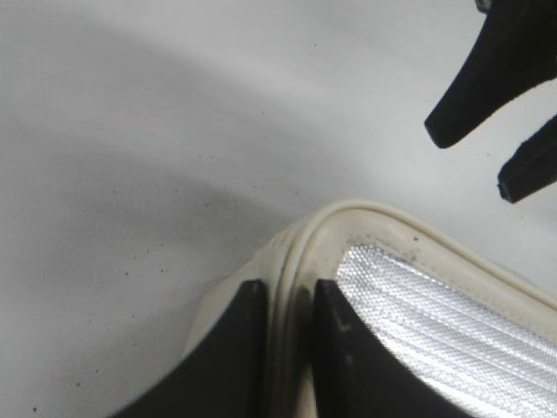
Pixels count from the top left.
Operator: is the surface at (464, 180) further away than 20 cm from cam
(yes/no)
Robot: yes
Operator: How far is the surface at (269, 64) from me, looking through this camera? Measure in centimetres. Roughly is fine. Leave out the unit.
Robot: 26
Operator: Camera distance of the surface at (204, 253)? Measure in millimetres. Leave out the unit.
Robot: 232
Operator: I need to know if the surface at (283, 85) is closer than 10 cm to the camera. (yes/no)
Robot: no
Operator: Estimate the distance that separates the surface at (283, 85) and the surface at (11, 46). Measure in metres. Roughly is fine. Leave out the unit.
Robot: 0.15
